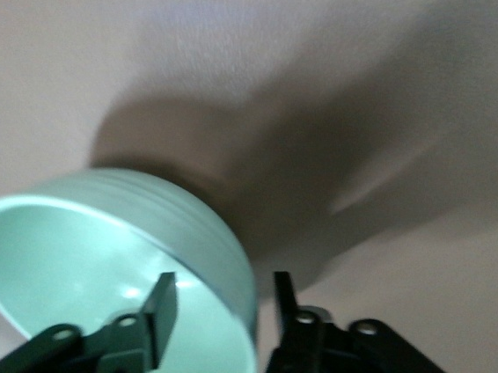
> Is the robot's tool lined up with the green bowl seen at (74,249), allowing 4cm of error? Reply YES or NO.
NO.
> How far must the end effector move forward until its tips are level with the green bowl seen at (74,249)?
Roughly 2.0cm ahead of the tips.
